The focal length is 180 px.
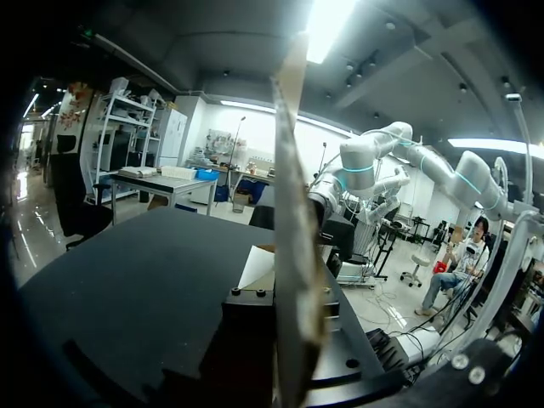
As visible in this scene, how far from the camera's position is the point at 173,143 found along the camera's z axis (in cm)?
328.0

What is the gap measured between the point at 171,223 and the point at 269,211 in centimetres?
70.0

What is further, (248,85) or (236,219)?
(248,85)

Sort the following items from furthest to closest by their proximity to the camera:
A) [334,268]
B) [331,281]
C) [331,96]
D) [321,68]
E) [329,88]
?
[331,96] → [329,88] → [321,68] → [334,268] → [331,281]

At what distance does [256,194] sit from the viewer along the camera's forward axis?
420.7cm

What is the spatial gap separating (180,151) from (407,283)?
5235 mm

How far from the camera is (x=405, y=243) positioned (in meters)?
4.176

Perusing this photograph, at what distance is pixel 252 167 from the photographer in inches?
174.00

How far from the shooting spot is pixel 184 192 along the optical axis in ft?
4.327

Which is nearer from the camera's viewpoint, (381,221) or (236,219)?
(381,221)

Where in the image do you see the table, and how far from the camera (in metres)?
(137, 272), 0.270 metres

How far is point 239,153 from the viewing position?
14.694 ft

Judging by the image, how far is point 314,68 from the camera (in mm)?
2645

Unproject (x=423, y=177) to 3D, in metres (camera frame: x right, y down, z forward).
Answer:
(4.411, -1.025, 4.115)

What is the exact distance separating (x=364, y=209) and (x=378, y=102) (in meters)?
3.014

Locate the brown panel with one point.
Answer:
[289, 221]

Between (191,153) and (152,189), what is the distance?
11.972 feet

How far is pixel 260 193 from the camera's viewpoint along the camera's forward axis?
4201 mm

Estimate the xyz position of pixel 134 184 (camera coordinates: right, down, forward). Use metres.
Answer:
(-1.136, -0.207, 1.043)
